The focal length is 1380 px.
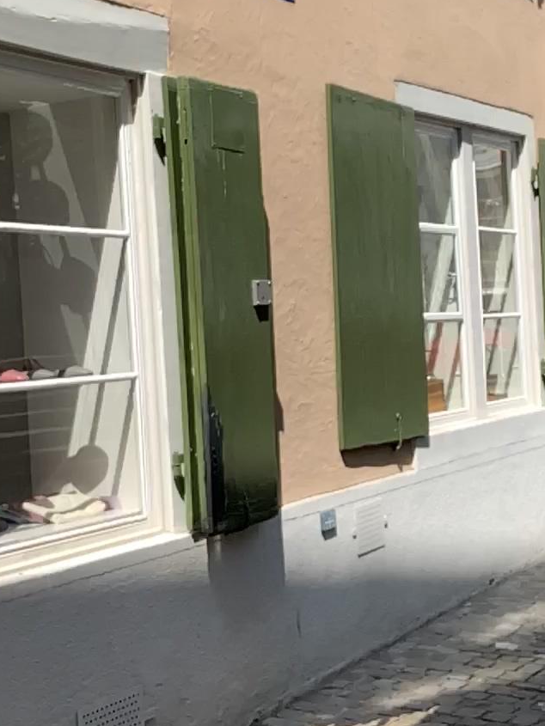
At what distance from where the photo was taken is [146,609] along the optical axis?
14.6ft

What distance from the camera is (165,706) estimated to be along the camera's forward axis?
4.43 m

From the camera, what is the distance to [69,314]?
188 inches

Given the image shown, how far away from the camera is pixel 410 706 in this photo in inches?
192

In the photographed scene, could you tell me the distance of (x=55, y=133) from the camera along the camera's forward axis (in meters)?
4.67

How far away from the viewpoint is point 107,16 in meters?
4.29

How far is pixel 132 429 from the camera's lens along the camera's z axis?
461cm
